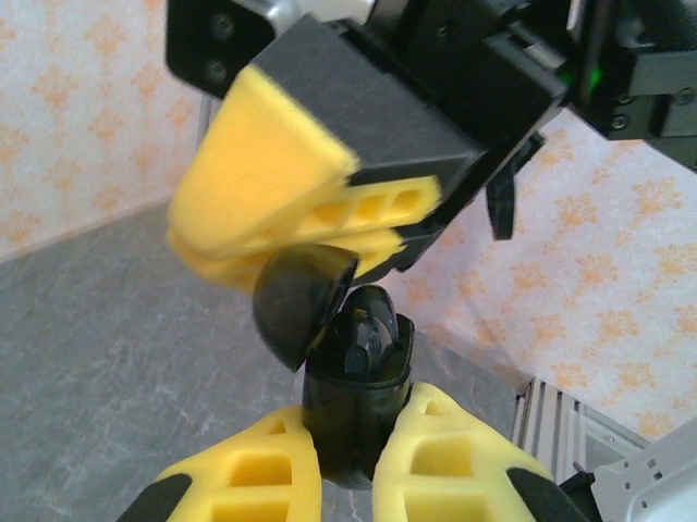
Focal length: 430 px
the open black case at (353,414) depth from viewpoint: 7.6 cm
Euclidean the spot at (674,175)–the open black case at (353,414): 62.7 cm
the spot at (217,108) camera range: 76.9 cm
